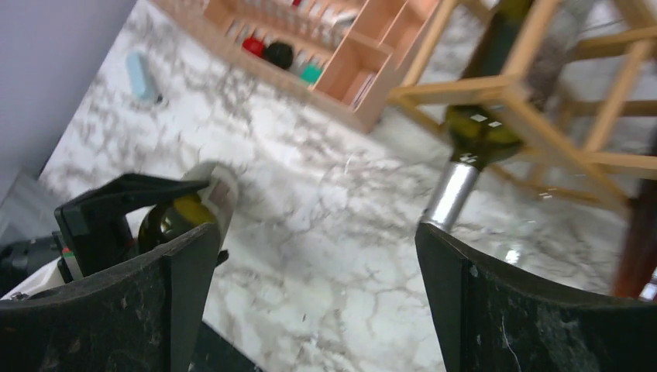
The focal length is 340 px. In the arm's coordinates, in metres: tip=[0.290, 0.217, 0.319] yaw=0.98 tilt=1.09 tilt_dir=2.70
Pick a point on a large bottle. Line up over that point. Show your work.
Large bottle: pixel (486, 143)
Where the gripper would land: (392, 247)
Error right in the picture ≈ 0.096 m
Error up in the picture ≈ 0.078 m
Picture right, in the arm's axes = (cos(yaw), sin(yaw)) = (cos(0.98), sin(0.98)) = (0.557, 0.830)
Picture up, in the arm's axes = (-sin(yaw), cos(yaw)) = (-0.830, 0.557)
Move = error right * picture right + error up * picture up = 0.096 * (0.557, 0.830) + 0.078 * (-0.830, 0.557) = (-0.011, 0.123) m
Target = tip + move = (0.290, 0.217) + (-0.011, 0.123) = (0.279, 0.340) m
Length of the move = sqrt((-0.011)^2 + 0.123^2) = 0.123 m
Lined up to begin with (within 0.02 m)? 0.123 >= 0.02, so no
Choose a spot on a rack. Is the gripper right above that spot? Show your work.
Rack: pixel (498, 91)
Where the gripper would land: (392, 247)
Error right in the picture ≈ 0.093 m
Error up in the picture ≈ 0.088 m
Picture right, in the arm's axes = (cos(yaw), sin(yaw)) = (cos(0.98), sin(0.98)) = (0.557, 0.830)
Picture up, in the arm's axes = (-sin(yaw), cos(yaw)) = (-0.830, 0.557)
Move = error right * picture right + error up * picture up = 0.093 * (0.557, 0.830) + 0.088 * (-0.830, 0.557) = (-0.021, 0.126) m
Target = tip + move = (0.290, 0.217) + (-0.021, 0.126) = (0.269, 0.343) m
Length of the move = sqrt((-0.021)^2 + 0.126^2) = 0.128 m
Lined up (within 0.02 m)? 0.128 >= 0.02, so no
